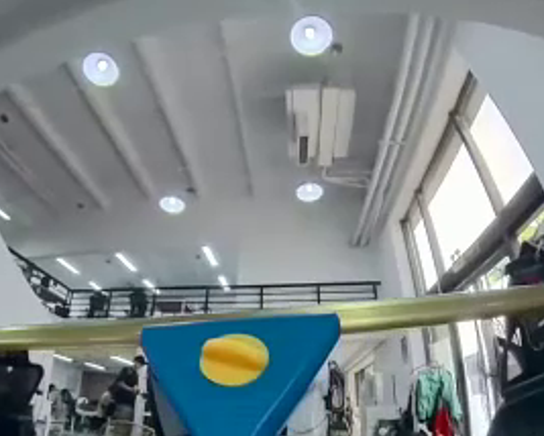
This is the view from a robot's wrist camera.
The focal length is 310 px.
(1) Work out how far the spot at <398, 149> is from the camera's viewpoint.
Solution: 518 centimeters
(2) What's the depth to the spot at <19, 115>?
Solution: 504 centimeters
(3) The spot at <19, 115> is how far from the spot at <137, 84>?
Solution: 252 centimeters
